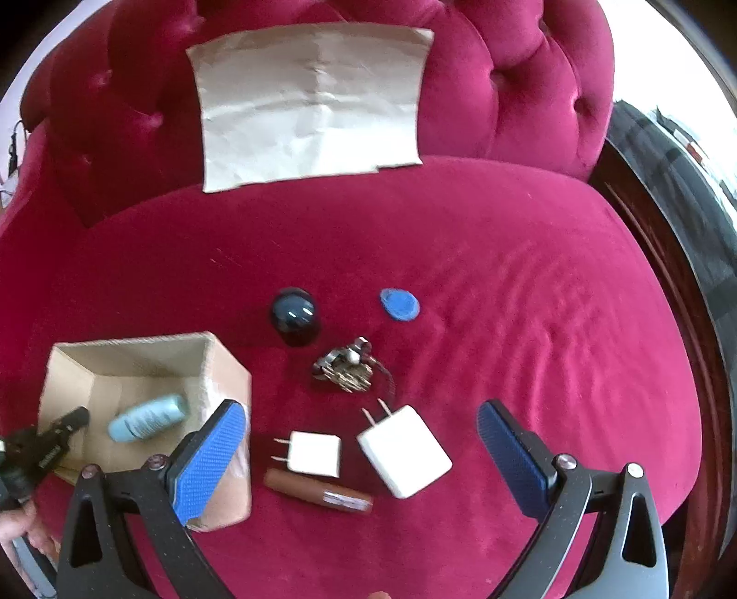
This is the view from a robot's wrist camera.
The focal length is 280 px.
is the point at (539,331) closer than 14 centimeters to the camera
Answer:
no
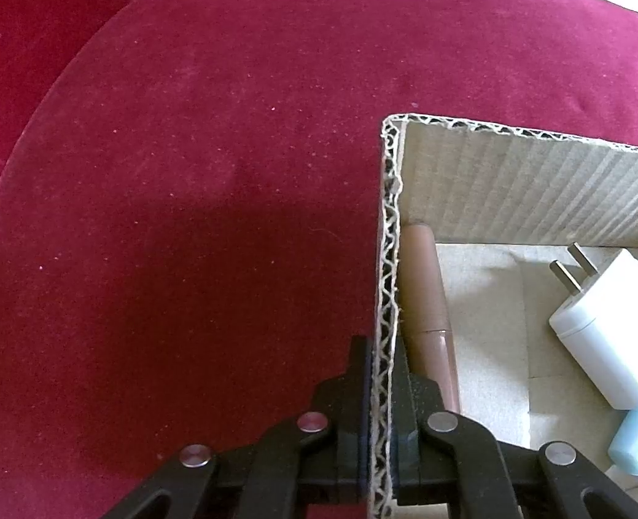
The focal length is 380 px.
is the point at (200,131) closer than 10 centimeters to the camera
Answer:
no
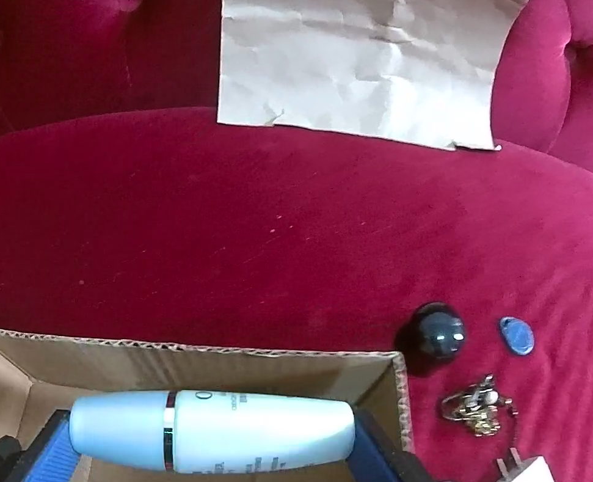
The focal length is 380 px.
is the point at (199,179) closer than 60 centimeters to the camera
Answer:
yes
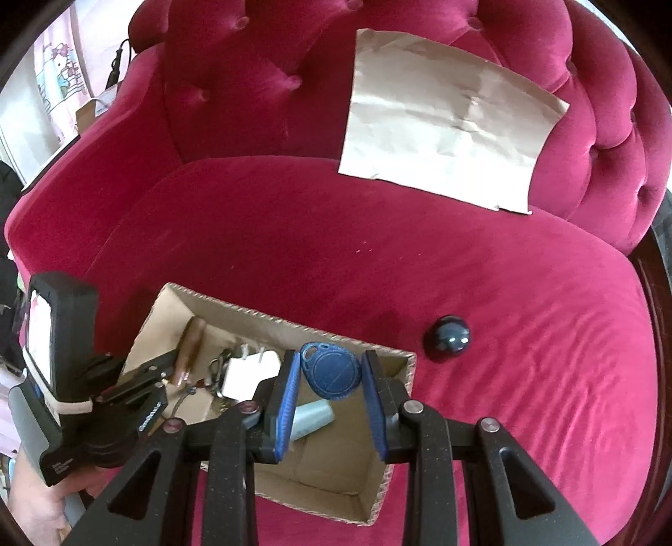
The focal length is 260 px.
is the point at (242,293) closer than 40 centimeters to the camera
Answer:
yes
